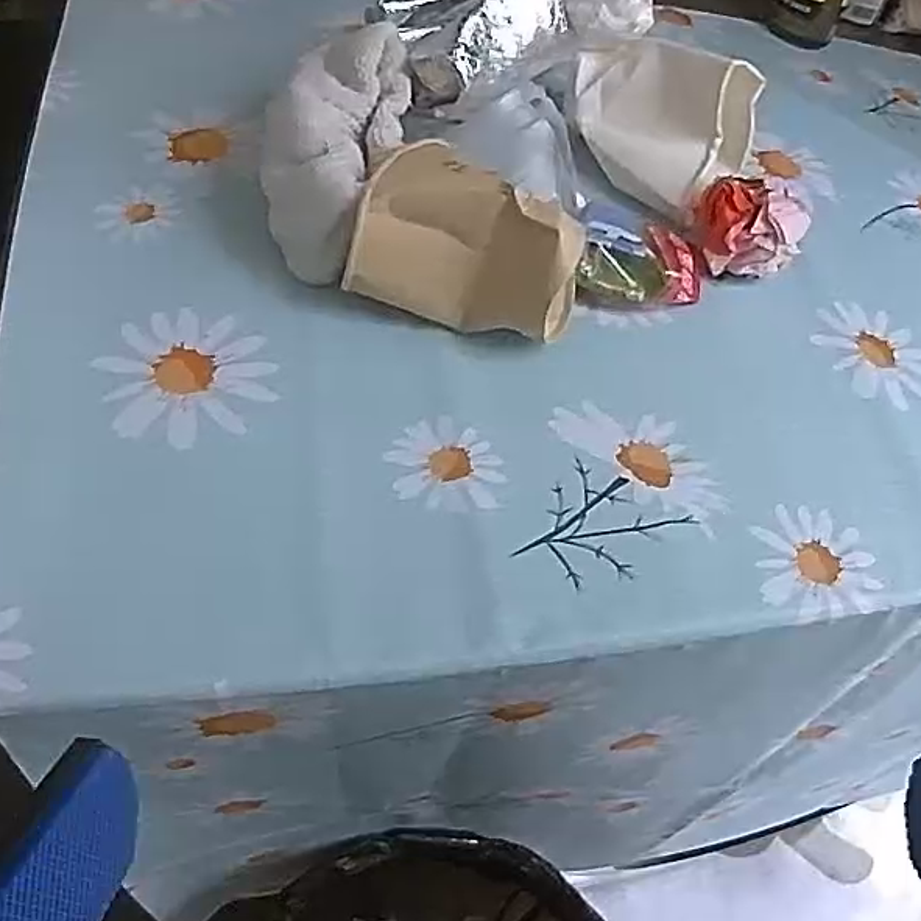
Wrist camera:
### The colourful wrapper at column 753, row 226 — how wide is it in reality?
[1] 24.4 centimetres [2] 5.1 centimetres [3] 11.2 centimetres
2

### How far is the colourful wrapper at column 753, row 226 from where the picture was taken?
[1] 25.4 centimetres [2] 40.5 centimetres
2

